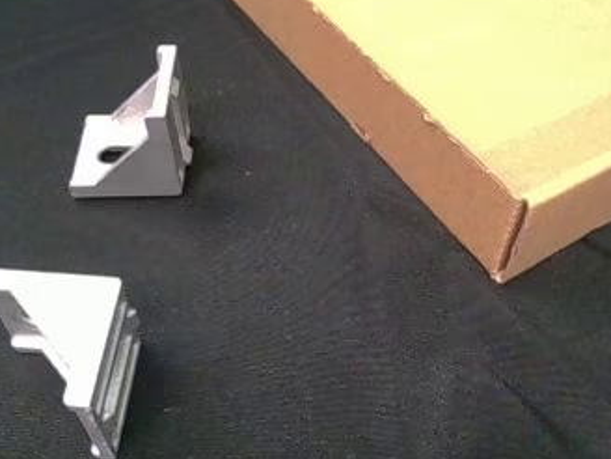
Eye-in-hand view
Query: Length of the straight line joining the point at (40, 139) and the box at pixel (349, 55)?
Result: 12.2 cm
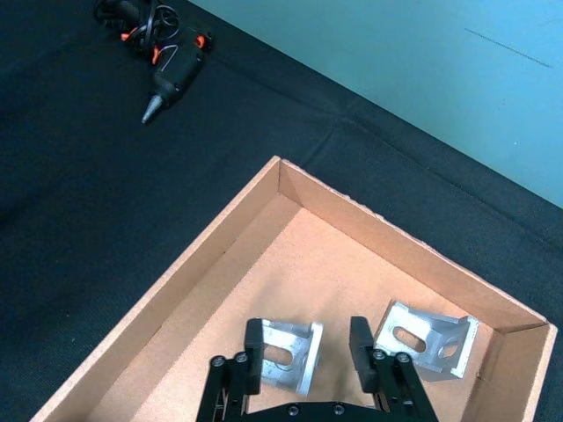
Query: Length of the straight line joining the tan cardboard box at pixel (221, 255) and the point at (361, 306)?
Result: 10.3 cm
